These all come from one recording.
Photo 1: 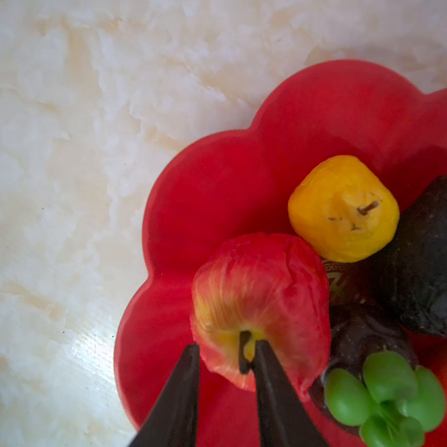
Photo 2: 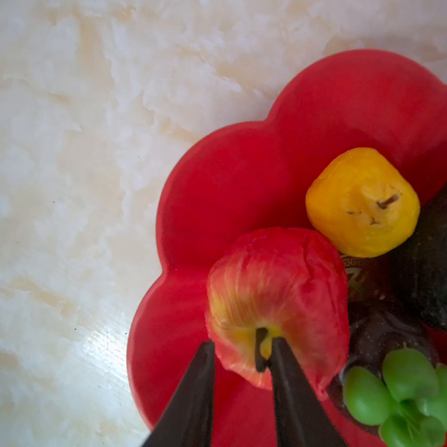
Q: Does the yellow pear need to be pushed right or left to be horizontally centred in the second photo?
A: left
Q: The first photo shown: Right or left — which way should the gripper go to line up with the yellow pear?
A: right
